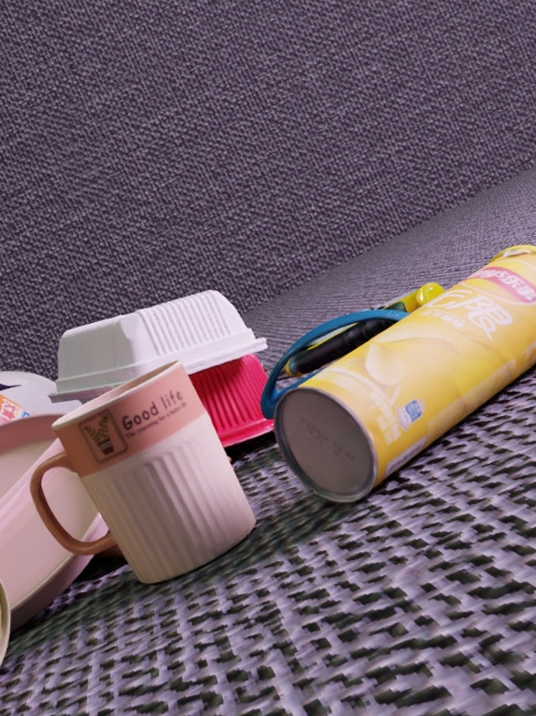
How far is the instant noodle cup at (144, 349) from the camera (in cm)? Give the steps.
Opposite edges: (52, 397), (263, 339)
True size parallel to the image plane: about 18.2 cm
Size in pixels = sqrt((263 - 52)^2 + (397 - 339)^2) = 219 px
Focal length: about 1050 px
Distance from the camera = focal length * true size / size in pixels = 1050 * 18.2 / 219 = 87.3 cm
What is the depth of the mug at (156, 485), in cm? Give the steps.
Opposite edges: (93, 399), (176, 577)
True size parallel to the image plane: about 11.5 cm
Size in pixels = sqrt((176 - 93)^2 + (577 - 399)^2) = 196 px
Distance from the camera = focal length * true size / size in pixels = 1050 * 11.5 / 196 = 61.6 cm
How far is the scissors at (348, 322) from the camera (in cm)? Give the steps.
Opposite edges: (294, 342), (422, 299)
True size parallel to the image plane: about 16.3 cm
Size in pixels = sqrt((422 - 294)^2 + (342 - 299)^2) = 135 px
Distance from the camera = focal length * true size / size in pixels = 1050 * 16.3 / 135 = 126.8 cm
